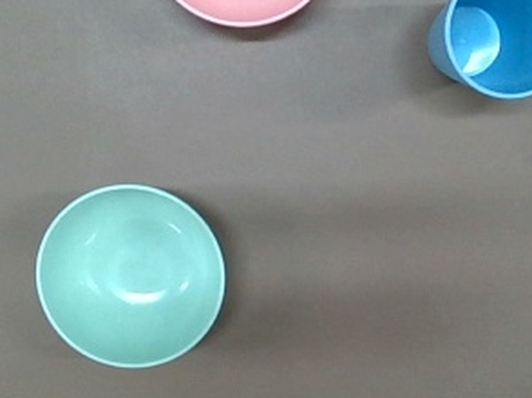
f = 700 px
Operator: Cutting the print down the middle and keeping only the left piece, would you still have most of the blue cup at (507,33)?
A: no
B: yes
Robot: A
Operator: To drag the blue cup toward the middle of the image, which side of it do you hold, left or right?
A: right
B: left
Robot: B
